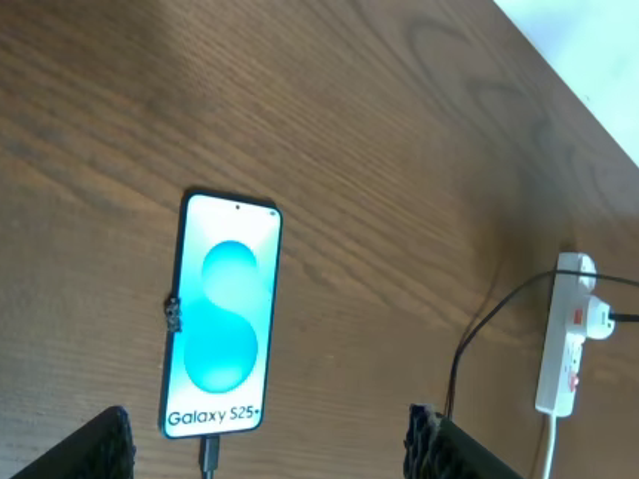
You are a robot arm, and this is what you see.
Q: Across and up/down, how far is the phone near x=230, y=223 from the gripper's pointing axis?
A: Go 3.1 centimeters to the left and 4.2 centimeters down.
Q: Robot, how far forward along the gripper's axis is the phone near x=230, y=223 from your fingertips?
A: 22.9 centimeters from the fingertips.
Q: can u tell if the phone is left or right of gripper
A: Left.
